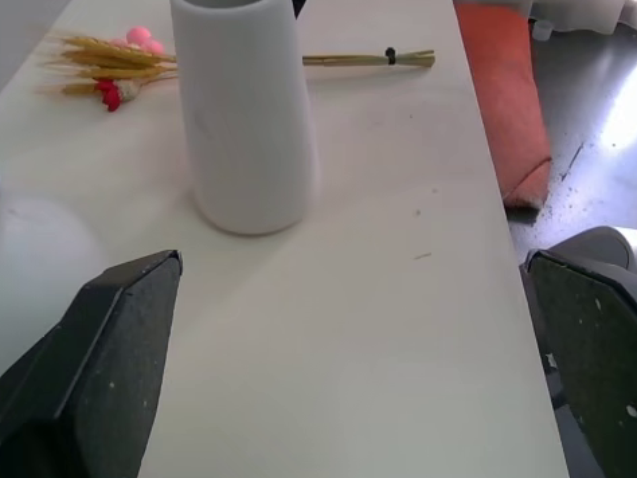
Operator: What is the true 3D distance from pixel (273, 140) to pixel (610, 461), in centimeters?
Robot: Around 23.4cm, point to point.
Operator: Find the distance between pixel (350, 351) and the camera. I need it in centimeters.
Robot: Close to 26.7cm.
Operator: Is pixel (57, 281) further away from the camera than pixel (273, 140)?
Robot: No.
